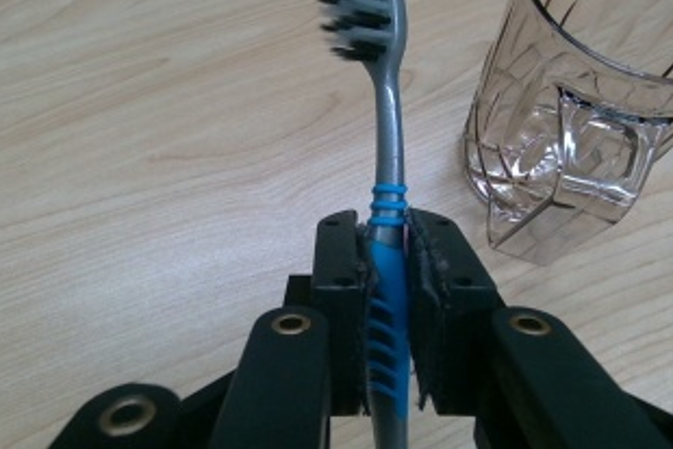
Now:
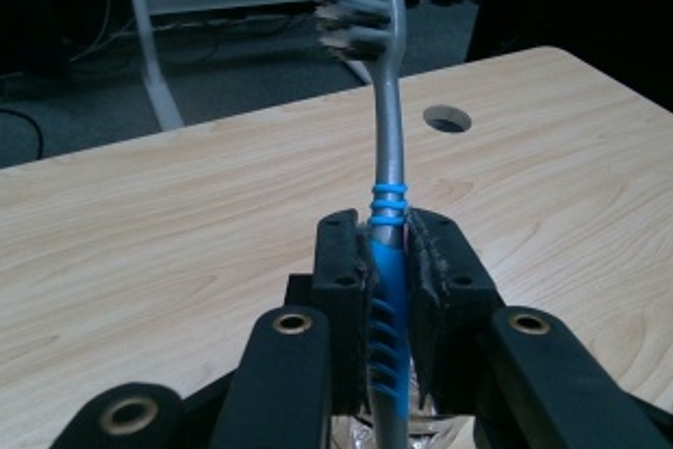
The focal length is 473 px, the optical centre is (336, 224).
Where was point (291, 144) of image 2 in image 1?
out of view
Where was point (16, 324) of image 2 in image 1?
[122, 45]
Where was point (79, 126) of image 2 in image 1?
out of view
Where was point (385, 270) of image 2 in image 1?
moved
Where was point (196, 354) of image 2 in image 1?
[321, 82]
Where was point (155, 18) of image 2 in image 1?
out of view
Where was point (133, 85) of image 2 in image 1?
out of view
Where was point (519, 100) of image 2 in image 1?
out of view
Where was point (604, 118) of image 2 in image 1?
out of view
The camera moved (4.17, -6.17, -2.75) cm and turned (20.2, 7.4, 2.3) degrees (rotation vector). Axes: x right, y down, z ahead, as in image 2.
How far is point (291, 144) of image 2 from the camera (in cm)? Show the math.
Match in image 1: out of view, so can't triangulate
Estimated depth: about 42.6 cm
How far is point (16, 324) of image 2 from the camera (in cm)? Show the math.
Match in image 1: (122, 45)
Lens distortion: small
With the camera's turn undone = (122, 45) rotated by (-20.2, -7.4, -2.3) degrees = (56, 224)
Disparity in y = 224 - 324 = -100 px
Pixels from centre = 224 - 224 = 0 px
Depth = (focal length * move down - pixels from centre * move ahead) / disparity = (473 * (-6.17) - 0 * (-2.75)) / (-100) = (-2918.41 - 0) / (-100) = -2918.41 / (-100) = 29.2 cm
